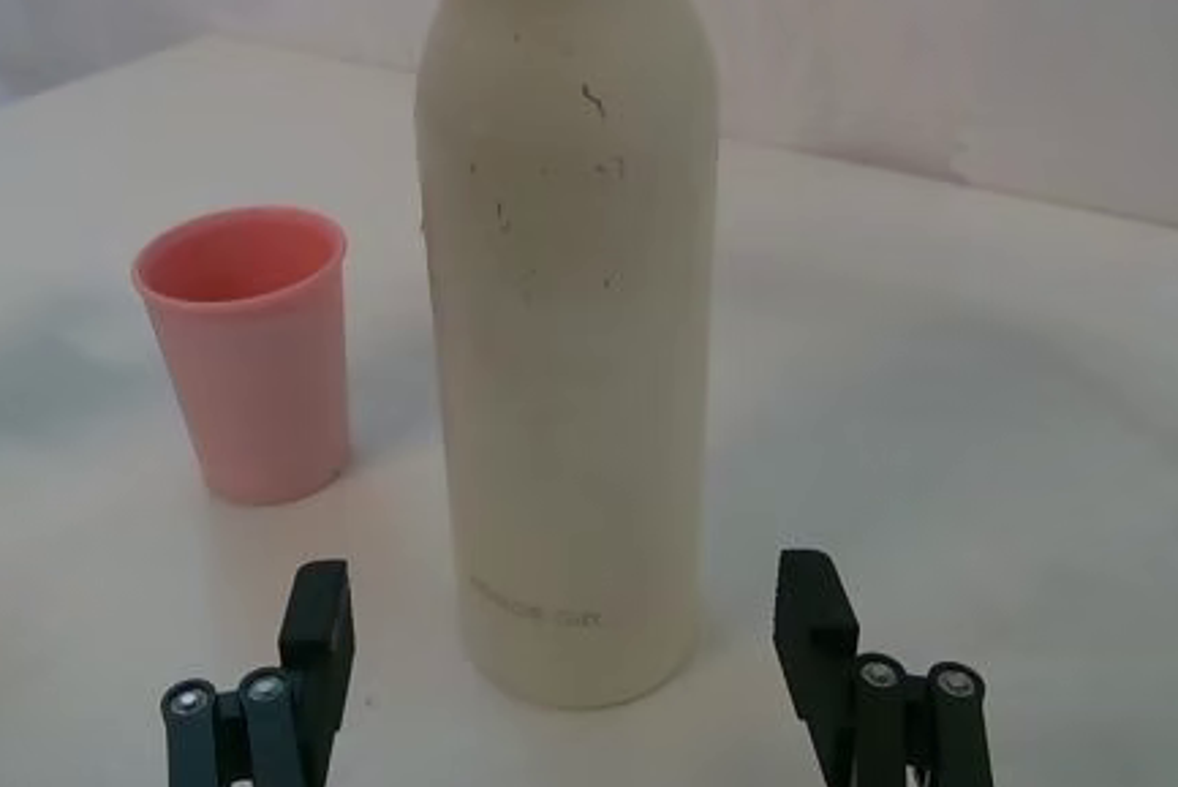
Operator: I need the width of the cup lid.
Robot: 2.2 inches
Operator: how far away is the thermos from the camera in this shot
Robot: 9.1 inches
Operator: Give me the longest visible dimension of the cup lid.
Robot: 4.0 inches
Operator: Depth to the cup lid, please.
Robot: 12.8 inches
